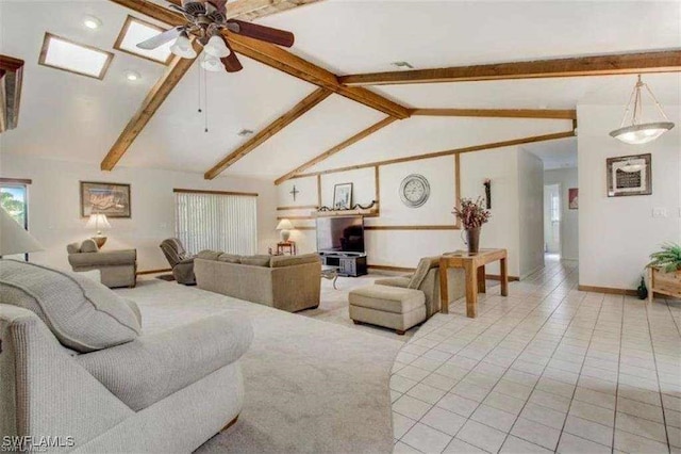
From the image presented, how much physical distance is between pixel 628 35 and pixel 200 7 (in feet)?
11.1

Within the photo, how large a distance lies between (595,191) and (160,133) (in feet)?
24.0

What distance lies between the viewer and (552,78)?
3.87 metres

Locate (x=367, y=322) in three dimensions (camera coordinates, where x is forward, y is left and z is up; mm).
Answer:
(3770, -308, -1080)

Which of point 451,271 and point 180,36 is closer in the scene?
point 180,36

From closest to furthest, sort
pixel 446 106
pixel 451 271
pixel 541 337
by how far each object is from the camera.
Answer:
1. pixel 541 337
2. pixel 451 271
3. pixel 446 106

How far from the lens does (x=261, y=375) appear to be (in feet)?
8.24

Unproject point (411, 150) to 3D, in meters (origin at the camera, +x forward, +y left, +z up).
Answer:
(7.17, -1.53, 1.64)

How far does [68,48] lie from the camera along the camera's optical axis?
4023 millimetres

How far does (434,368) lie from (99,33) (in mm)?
4900

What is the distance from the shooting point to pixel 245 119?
623cm

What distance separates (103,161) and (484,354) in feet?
25.1

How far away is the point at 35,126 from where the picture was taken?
211 inches

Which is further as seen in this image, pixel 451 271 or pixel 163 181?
pixel 163 181

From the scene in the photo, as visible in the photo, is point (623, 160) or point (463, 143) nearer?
point (623, 160)

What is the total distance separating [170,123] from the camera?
232 inches

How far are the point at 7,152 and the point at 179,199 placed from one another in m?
3.03

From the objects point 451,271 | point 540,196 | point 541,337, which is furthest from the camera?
point 540,196

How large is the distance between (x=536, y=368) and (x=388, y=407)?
1.27 meters

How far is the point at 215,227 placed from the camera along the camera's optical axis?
28.6 feet

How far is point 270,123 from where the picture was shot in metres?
6.57

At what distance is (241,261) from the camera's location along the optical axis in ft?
16.0

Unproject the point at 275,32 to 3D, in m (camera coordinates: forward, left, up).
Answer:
(2.75, 0.54, 1.61)
